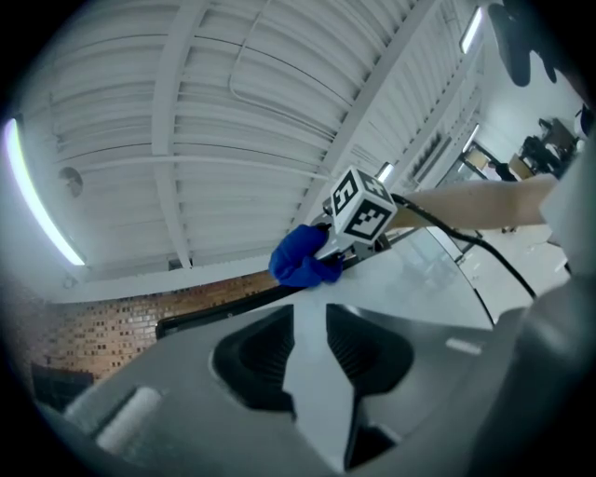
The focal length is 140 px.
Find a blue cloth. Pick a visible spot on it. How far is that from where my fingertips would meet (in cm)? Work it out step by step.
Where the fingertips would meet: at (314, 304), depth: about 11.0 cm
Blue cloth: at (294, 267), depth: about 23.4 cm
Forward = object depth - fingertip depth = 23.4 - 11.0 = 12.4 cm
Right of the fingertips: about -2.6 cm
Down from the fingertips: about -0.6 cm
Distance = sqrt(forward^2 + right^2 + down^2) = sqrt(12.4^2 + (-2.6)^2 + (-0.6)^2) = 12.7 cm
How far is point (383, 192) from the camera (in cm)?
15.9
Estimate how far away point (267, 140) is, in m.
1.055
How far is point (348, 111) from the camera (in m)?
1.098
